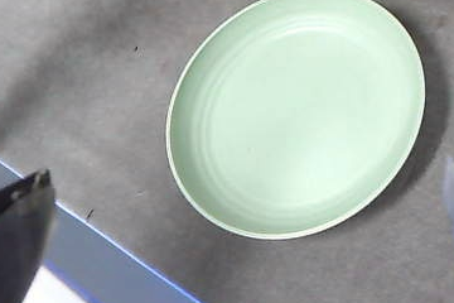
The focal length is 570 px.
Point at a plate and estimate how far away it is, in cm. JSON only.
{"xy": [296, 109], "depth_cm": 42.9}
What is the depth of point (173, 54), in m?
0.516
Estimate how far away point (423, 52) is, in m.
0.415
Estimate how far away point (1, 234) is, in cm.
10.4
